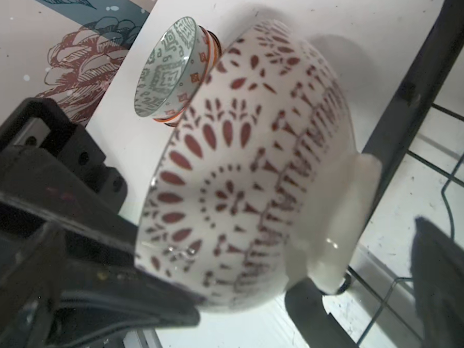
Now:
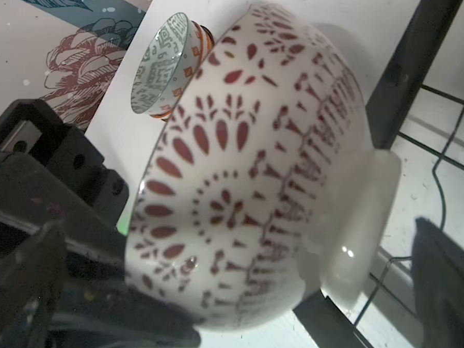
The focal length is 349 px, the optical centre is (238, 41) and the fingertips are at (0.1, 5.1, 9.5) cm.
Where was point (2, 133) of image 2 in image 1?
[14, 128]
